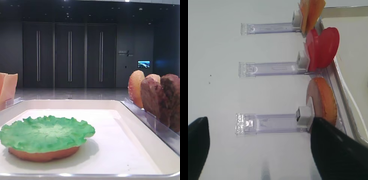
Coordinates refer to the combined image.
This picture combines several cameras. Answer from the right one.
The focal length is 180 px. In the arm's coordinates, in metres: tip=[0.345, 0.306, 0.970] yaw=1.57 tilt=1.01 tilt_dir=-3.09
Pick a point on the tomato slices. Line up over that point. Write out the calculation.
Tomato slices: at (322, 48)
Spot straight below the gripper: (269, 177)
Error right in the picture ~ 0.112 m
Error up in the picture ~ 0.210 m
Picture right, in the arm's axes = (cos(yaw), sin(yaw)) = (cos(1.57), sin(1.57)) = (0.001, 1.000)
Picture up, in the arm's axes = (-sin(yaw), cos(yaw)) = (-1.000, 0.001)
Move = error right * picture right + error up * picture up = 0.112 * (0.001, 1.000) + 0.210 * (-1.000, 0.001) = (-0.210, 0.112) m
New position = tip + move = (0.345, 0.306) + (-0.210, 0.112) = (0.135, 0.418) m
Distance to move = sqrt((-0.210)**2 + 0.112**2) = 0.238 m
Lined up before moving (within 0.02 m)? 0.238 >= 0.02, so no
